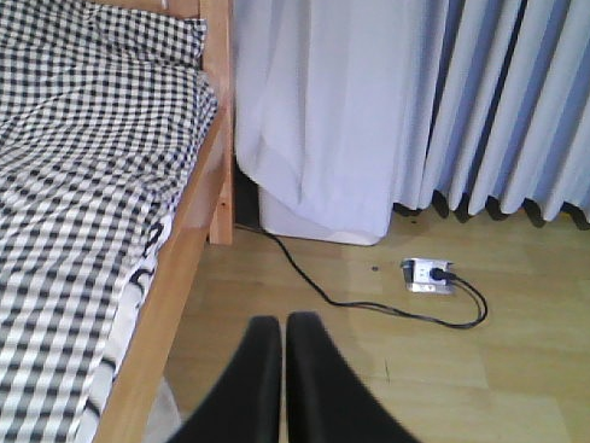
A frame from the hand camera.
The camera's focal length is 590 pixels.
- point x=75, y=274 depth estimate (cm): 64.4
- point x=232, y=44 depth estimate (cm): 130.8
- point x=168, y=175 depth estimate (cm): 92.2
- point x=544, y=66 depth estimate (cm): 149.9
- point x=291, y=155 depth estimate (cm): 144.3
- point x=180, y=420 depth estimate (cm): 115.5
